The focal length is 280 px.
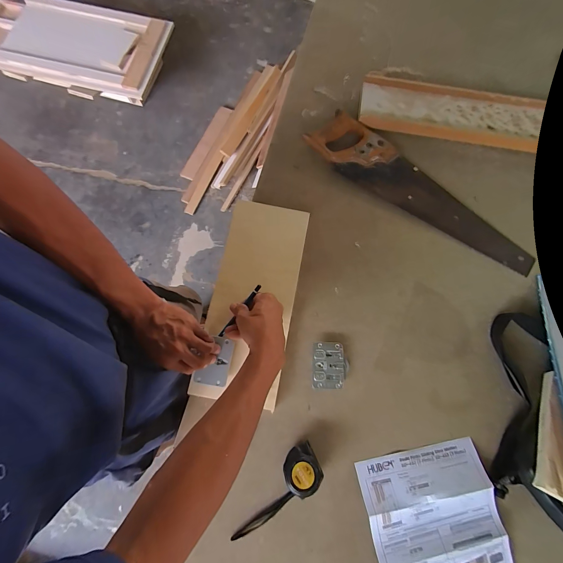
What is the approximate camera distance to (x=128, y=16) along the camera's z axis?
4.565ft

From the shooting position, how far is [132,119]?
5.087 ft

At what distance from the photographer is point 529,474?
43.5 centimetres

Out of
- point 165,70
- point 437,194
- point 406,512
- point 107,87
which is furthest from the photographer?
point 165,70

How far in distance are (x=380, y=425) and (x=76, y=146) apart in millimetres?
1883

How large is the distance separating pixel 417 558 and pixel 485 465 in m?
0.182

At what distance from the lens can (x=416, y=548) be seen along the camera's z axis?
0.427m

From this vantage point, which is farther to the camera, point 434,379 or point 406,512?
point 434,379

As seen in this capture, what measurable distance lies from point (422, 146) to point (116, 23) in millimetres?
1701

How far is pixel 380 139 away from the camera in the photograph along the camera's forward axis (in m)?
0.582

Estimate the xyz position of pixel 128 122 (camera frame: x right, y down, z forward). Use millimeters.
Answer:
(-855, -887, 1537)

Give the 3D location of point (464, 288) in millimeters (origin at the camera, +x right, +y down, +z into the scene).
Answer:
(356, 14, 537)

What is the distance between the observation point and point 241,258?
52.1cm

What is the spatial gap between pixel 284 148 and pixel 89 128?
4.893ft

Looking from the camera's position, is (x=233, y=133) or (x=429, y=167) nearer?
(x=429, y=167)

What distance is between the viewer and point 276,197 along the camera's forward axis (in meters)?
0.568

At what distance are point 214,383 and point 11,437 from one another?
0.878 feet

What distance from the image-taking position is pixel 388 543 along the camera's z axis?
42.9cm

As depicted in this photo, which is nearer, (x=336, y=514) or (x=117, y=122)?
(x=336, y=514)

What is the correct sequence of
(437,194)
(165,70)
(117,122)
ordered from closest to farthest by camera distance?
1. (437,194)
2. (117,122)
3. (165,70)

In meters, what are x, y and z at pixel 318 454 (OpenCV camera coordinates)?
(0.063, 0.293, 0.468)

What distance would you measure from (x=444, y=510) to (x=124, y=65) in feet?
6.591

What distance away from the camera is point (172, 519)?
0.807ft
